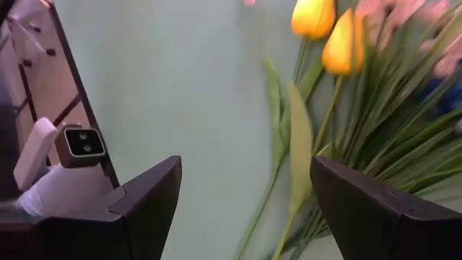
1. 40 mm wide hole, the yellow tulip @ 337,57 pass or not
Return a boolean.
True
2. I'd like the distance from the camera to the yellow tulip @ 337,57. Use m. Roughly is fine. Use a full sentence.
Relative to the camera, the yellow tulip @ 337,57 sits at a depth of 0.17 m.
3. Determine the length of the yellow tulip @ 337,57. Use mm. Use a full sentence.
The physical length of the yellow tulip @ 337,57 comes to roughly 41 mm.
